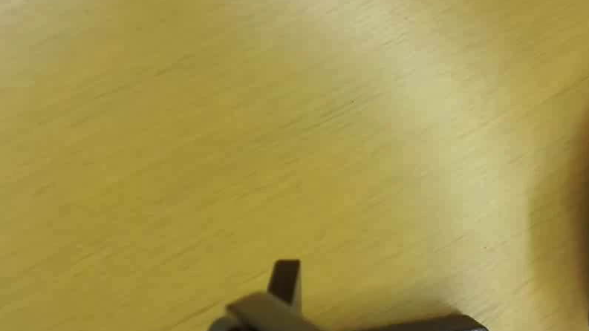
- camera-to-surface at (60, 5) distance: 28.8 cm.
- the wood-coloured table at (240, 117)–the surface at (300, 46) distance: 5.2 cm.
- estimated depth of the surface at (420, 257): 32.2 cm.
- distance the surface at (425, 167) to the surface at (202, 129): 13.0 cm.
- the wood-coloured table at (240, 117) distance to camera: 30.3 cm.
